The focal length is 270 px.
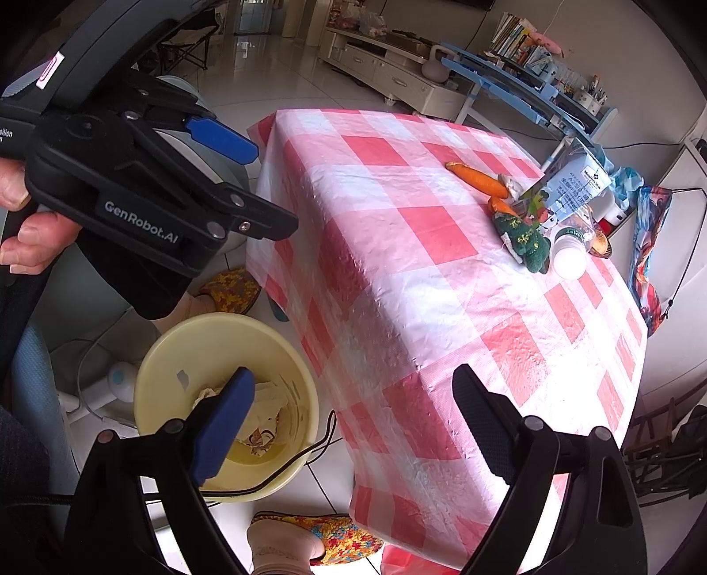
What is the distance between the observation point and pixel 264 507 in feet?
1.21

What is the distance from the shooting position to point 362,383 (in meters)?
0.20

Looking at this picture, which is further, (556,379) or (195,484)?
(556,379)

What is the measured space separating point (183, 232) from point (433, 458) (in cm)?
16.7

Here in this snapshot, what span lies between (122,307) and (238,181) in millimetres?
387

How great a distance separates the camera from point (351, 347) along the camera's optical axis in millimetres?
203

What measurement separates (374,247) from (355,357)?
0.08 m

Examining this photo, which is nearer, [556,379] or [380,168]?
[556,379]

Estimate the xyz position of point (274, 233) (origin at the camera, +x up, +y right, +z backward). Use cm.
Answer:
(3.1, -3.9, -12.5)

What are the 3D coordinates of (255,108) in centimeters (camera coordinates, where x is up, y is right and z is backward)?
(97.1, -50.9, -108.2)

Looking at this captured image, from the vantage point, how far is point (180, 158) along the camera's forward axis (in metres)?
0.07

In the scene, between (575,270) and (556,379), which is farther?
(575,270)

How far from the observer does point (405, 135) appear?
0.28 metres

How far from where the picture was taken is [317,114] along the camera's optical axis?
250mm

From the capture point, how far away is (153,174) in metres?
0.06

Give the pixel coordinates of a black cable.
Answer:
[297, 457]

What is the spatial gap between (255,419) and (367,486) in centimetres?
22.5

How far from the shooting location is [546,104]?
2.061 ft
